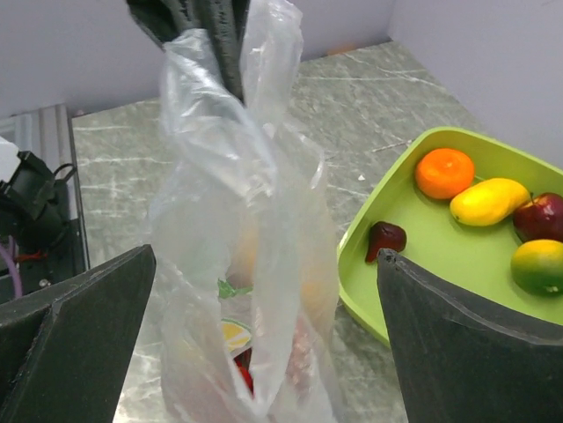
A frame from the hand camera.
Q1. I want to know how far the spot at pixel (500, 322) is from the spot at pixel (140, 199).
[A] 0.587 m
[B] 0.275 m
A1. [A]

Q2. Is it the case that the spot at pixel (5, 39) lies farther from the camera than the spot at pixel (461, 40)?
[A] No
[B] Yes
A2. [A]

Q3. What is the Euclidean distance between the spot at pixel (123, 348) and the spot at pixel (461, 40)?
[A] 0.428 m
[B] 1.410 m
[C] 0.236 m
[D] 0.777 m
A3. [D]

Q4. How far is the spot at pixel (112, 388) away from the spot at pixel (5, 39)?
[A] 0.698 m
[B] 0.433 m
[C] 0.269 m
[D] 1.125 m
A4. [A]

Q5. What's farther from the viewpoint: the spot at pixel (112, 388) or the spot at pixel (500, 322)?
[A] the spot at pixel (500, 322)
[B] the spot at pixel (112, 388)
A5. [B]

